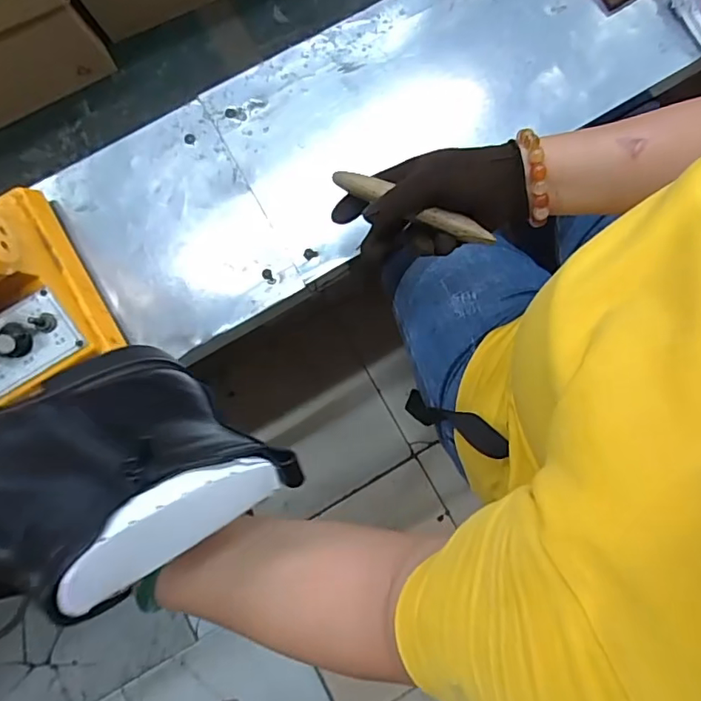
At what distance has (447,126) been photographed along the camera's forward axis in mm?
537

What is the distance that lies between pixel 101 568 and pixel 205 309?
300mm

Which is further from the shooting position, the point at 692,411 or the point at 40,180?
the point at 40,180

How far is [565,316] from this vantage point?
0.259m

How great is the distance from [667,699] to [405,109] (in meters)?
0.527

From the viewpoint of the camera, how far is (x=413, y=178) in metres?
0.389

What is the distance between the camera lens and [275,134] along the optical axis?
0.538 meters

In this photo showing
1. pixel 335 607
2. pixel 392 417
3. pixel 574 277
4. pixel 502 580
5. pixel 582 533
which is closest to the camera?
pixel 582 533

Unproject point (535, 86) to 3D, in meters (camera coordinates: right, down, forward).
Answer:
(0.193, -0.274, 0.525)

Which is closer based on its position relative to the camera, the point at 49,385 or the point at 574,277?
the point at 574,277

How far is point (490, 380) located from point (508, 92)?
0.989ft

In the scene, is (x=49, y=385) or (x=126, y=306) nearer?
(x=49, y=385)

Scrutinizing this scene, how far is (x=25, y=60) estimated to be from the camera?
54.2 cm

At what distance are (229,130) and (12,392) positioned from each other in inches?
12.14

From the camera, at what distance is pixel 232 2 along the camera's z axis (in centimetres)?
58.8

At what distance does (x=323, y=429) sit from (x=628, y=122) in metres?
0.972

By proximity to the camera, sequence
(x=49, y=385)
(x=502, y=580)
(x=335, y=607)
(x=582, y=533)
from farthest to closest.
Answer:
(x=49, y=385) → (x=335, y=607) → (x=502, y=580) → (x=582, y=533)

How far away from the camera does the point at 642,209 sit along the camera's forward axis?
0.283 m

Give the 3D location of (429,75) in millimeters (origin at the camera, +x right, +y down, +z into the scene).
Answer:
(83, -286, 534)

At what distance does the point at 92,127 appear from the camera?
58.2 cm

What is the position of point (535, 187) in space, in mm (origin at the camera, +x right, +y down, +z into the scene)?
(135, -119, 373)

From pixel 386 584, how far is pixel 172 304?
0.330m

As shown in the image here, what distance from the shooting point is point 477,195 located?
0.384 metres
